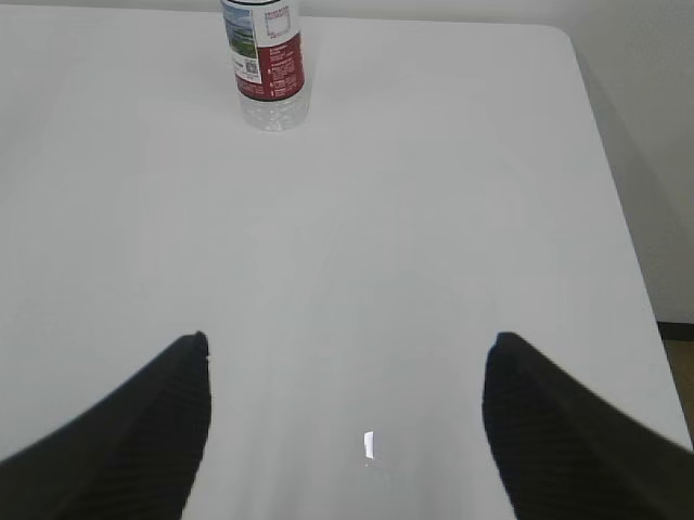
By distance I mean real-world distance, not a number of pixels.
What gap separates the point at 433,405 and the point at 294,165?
23.8 centimetres

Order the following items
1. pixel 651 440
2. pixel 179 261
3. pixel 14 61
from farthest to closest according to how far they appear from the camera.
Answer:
1. pixel 14 61
2. pixel 179 261
3. pixel 651 440

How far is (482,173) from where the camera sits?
1.518ft

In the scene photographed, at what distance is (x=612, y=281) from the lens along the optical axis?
39.7cm

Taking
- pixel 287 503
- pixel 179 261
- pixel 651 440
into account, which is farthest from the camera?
pixel 179 261

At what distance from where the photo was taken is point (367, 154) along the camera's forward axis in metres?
0.48

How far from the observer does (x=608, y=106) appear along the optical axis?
693 millimetres

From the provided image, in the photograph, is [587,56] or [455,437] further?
[587,56]

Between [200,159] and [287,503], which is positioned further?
[200,159]

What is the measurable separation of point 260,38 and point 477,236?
0.23m

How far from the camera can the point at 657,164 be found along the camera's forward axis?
756mm

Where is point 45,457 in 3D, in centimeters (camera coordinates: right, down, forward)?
(-4.1, 2.9, 7.2)

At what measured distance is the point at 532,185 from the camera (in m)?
0.45

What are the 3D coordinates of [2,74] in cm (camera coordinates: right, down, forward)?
(-35.1, -16.9, 54.3)

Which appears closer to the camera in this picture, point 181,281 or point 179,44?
point 181,281

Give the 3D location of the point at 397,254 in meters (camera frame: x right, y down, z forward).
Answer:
(0.037, 0.010, 0.410)

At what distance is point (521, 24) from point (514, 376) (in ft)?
1.95

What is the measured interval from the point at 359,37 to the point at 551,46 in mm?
208

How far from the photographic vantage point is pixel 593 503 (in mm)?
74

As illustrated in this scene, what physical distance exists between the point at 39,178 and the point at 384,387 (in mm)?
341

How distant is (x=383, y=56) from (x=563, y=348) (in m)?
0.35

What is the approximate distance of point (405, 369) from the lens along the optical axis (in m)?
0.35

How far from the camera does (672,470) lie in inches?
2.70
